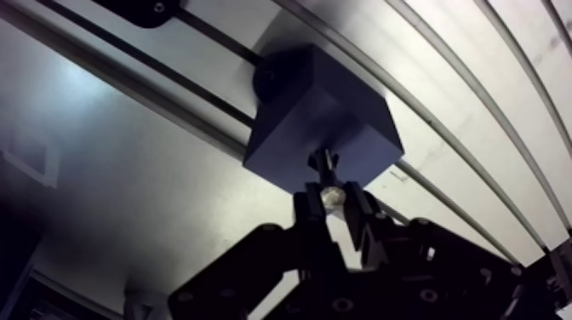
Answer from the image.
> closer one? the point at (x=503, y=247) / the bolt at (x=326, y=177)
The bolt at (x=326, y=177) is closer.
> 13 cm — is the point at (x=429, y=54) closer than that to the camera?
nope
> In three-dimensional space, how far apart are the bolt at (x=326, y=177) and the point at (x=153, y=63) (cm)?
They're about 17.1 cm apart.
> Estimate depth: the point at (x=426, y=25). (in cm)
The camera is 20.5 cm from the point at (x=426, y=25).
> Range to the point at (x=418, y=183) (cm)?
It's roughly 29.8 cm from the lens.
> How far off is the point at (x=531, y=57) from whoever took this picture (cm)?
About 19.8 cm.
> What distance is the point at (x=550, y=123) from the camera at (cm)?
About 23.2 cm.
